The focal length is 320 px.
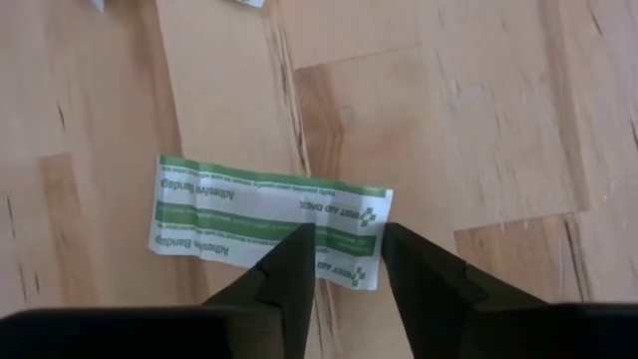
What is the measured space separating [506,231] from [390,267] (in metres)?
0.033

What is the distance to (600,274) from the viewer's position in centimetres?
8.7

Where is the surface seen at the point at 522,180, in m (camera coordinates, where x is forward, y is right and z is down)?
(0.086, 0.053, 0.000)

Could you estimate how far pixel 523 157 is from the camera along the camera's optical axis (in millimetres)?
86

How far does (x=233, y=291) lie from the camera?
6.0 centimetres

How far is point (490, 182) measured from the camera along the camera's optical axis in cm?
8.7

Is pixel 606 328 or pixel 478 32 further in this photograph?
pixel 478 32

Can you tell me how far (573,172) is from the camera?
0.085 meters

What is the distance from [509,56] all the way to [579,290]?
66 millimetres

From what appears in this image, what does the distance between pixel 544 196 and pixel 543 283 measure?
0.079 feet

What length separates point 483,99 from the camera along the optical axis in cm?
8.5

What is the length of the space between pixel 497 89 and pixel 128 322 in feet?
0.302

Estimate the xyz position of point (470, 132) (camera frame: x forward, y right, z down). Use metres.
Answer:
(0.086, 0.039, -0.013)

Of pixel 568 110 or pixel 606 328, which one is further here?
pixel 568 110

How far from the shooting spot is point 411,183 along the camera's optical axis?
88mm

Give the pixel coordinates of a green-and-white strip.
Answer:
(266, 219)

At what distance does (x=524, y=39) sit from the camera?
0.273 feet
